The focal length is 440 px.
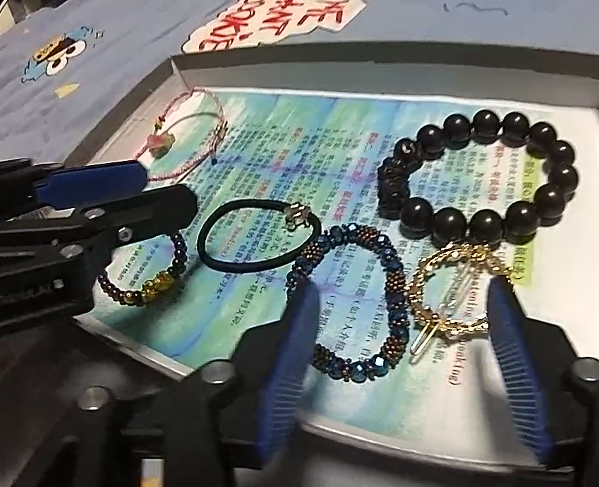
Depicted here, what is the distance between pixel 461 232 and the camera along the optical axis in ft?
0.529

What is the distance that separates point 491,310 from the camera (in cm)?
11.4

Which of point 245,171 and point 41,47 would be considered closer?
point 245,171

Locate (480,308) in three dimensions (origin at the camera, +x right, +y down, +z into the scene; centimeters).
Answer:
(6.5, 2.5, 14.7)

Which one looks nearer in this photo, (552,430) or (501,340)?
(552,430)

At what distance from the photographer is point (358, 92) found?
0.803ft

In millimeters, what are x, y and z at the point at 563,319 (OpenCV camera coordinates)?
(91, 30, 132)

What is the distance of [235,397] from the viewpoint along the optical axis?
0.083m

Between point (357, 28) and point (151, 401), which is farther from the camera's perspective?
point (357, 28)

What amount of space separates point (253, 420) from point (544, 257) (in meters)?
0.128

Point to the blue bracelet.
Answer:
(354, 305)

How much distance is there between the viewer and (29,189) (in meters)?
0.174

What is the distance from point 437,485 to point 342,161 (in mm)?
157

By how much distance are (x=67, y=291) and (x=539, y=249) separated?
0.546ft

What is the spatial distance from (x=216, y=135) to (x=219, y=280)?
0.109 meters

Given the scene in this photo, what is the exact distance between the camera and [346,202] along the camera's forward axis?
7.88 inches

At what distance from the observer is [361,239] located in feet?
0.599

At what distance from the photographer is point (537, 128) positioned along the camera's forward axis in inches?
6.83
